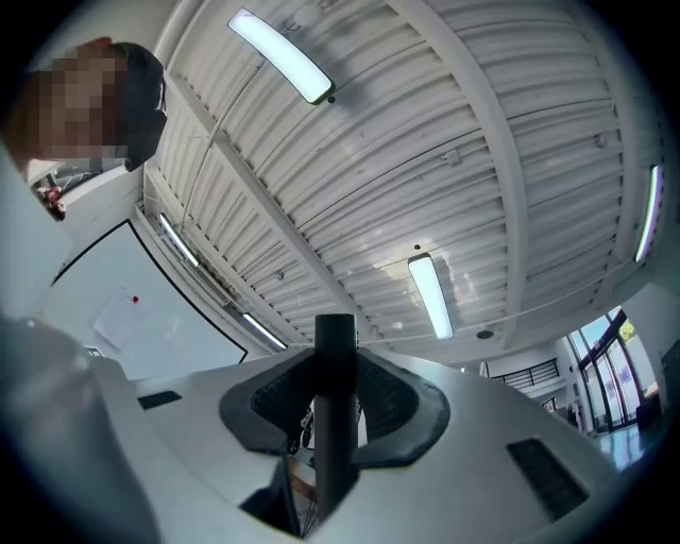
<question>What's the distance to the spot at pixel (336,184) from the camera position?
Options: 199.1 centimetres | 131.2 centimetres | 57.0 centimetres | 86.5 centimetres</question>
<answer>131.2 centimetres</answer>
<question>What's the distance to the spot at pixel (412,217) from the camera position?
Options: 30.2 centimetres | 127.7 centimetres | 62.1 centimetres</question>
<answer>127.7 centimetres</answer>
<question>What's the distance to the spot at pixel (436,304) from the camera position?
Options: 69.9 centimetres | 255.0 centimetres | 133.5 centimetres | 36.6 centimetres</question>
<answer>133.5 centimetres</answer>
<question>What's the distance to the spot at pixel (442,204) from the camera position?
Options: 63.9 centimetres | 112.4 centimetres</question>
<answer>112.4 centimetres</answer>
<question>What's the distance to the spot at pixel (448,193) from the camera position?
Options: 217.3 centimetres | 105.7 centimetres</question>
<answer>105.7 centimetres</answer>
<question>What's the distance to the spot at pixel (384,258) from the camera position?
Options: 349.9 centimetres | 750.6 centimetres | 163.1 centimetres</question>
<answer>163.1 centimetres</answer>
